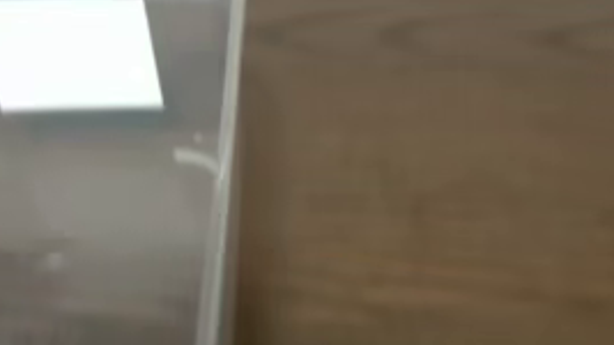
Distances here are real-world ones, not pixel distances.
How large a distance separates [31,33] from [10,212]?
87 mm

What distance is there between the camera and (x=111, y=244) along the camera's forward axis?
14.70 inches

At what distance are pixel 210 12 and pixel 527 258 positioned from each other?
195 millimetres

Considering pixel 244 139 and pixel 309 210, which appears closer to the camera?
pixel 309 210

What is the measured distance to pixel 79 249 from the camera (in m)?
0.372

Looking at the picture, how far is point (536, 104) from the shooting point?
44.8 cm

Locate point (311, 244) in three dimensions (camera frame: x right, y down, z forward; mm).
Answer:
(3, 35, 366)

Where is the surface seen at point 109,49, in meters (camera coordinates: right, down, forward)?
(-0.094, -0.060, 0.396)

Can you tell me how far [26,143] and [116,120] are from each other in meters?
0.052

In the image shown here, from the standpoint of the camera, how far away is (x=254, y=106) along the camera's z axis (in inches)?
17.95

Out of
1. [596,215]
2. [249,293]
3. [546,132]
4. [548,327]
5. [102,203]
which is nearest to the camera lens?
[548,327]

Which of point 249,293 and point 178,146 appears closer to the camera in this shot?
point 249,293

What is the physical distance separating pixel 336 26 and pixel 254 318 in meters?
0.260

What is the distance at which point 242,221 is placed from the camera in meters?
0.380

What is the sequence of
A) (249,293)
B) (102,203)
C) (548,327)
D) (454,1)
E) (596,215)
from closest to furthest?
1. (548,327)
2. (249,293)
3. (596,215)
4. (102,203)
5. (454,1)

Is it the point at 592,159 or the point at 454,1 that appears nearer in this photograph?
the point at 592,159

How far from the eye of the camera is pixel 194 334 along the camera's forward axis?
32.8cm

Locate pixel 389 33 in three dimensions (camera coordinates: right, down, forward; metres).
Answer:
(0.058, -0.095, 0.519)

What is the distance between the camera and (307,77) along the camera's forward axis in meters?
0.481

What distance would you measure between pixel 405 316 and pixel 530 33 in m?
0.272

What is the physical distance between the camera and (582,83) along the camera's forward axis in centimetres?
46.4

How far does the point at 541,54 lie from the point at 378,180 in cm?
17.3

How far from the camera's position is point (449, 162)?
0.410 m
